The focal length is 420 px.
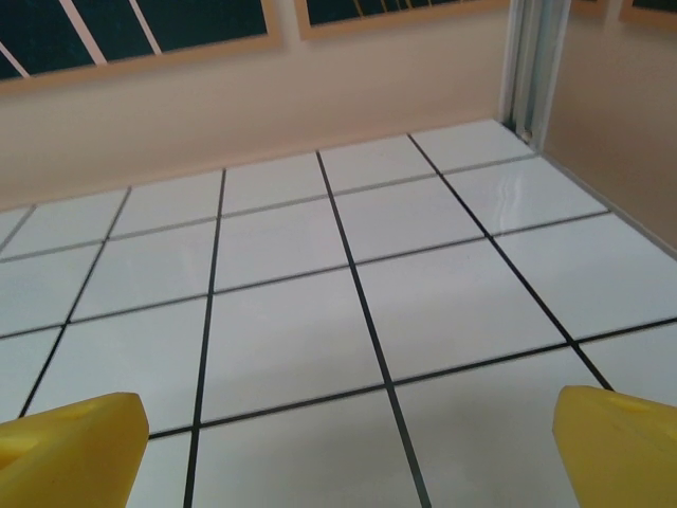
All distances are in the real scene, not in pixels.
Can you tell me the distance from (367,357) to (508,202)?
0.185 m

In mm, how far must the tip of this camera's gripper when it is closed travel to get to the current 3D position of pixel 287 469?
116

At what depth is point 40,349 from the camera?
267 mm

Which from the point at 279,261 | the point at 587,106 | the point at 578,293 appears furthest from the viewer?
the point at 587,106

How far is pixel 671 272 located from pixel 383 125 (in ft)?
1.000

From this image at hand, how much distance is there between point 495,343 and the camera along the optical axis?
0.750ft

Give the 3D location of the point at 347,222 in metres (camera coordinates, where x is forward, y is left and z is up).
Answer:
(0.337, -0.008, 0.029)

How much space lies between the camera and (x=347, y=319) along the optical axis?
0.839 ft

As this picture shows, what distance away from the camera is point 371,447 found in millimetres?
192

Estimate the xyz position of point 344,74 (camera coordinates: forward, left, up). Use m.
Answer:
(0.435, -0.006, 0.192)

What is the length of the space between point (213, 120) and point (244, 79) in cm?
5.4

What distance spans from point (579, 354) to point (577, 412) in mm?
157

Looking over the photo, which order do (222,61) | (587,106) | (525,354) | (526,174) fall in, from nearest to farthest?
(525,354) < (526,174) < (587,106) < (222,61)

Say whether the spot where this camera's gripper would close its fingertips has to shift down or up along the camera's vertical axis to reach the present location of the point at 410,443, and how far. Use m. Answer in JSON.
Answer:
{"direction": "down", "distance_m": 0.051}

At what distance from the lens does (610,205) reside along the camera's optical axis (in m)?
0.351

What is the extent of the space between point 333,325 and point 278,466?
0.284 ft

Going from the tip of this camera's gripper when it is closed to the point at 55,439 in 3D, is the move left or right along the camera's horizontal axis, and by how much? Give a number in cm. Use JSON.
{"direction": "left", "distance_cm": 5.0}

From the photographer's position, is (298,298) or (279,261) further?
(279,261)

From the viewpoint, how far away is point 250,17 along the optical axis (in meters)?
0.399

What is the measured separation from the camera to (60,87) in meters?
0.406

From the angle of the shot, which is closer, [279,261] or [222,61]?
[279,261]

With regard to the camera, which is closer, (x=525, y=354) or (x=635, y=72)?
(x=525, y=354)

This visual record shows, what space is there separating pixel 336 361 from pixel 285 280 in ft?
0.263

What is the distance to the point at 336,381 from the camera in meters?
0.222

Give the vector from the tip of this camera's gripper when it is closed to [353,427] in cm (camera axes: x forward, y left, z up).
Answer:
(10.8, -0.6, -4.7)

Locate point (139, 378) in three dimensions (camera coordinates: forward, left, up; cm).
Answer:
(23.9, 11.5, -6.9)

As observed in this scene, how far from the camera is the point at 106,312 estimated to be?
28.7cm
